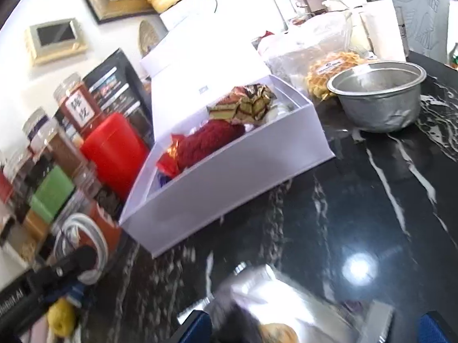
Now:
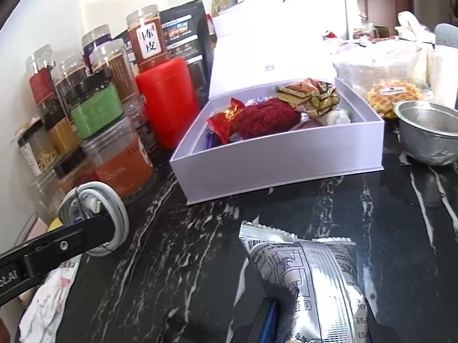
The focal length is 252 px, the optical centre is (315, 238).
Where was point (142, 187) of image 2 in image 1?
[117, 249]
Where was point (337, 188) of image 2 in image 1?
[287, 195]
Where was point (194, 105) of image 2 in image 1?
[143, 153]
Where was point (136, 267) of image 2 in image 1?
[122, 334]
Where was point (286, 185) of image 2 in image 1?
[235, 209]
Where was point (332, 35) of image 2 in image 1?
[269, 33]
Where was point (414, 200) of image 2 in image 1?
[376, 180]
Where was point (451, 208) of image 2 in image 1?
[422, 175]
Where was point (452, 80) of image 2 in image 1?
[394, 34]
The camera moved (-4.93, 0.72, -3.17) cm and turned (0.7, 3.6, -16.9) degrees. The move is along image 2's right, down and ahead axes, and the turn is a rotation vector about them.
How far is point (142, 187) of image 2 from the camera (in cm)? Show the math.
Same point in image 1: (117, 249)
Lens distortion: too large to triangulate
Estimated depth ~ 28.5 cm
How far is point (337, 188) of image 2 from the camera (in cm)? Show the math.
Same point in image 1: (287, 195)
Lens distortion: small
With the camera's turn undone = (287, 195) rotated by (-0.7, -3.6, 16.9) degrees = (285, 189)
Disparity in x = 285 - 337 = -52 px
Pixels from centre = 285 - 315 = -30 px
Depth = (focal length * move right - pixels from centre * move ahead) / disparity = (252 * (-4.93) - (-30) * (-3.17)) / (-52) = (-1242.36 - 95.1) / (-52) = -1337.46 / (-52) = 25.7 cm
